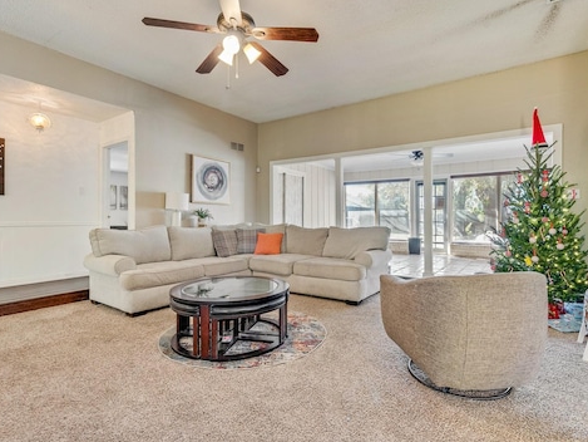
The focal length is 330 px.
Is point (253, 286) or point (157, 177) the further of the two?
point (157, 177)

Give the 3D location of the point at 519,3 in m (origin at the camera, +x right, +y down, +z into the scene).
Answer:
(2.03, -1.95, 2.88)

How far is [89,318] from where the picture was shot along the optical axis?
345 cm

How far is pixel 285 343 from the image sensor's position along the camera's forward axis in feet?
8.81

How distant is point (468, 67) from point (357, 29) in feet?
5.83

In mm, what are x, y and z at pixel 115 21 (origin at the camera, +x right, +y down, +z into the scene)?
(-1764, -1975, 3328)

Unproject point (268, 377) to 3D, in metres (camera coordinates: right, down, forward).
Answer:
(-0.16, 1.01, 2.15)

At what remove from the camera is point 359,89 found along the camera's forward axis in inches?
194

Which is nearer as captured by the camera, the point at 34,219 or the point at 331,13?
the point at 331,13

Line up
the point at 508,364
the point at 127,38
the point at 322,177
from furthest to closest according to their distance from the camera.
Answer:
the point at 322,177 → the point at 127,38 → the point at 508,364

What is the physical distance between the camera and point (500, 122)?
13.9ft

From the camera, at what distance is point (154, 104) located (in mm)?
5057

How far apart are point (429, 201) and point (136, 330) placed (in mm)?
4133

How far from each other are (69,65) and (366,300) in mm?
4630

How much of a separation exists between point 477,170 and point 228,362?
26.1 feet

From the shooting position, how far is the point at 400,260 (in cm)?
769

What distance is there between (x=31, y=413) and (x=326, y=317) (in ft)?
7.69

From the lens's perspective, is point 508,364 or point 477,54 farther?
point 477,54

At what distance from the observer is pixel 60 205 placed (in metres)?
5.28

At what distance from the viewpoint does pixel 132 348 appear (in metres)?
2.65

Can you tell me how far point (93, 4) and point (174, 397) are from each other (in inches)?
133

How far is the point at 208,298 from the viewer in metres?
2.47

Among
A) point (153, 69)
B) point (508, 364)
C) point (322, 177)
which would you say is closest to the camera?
point (508, 364)
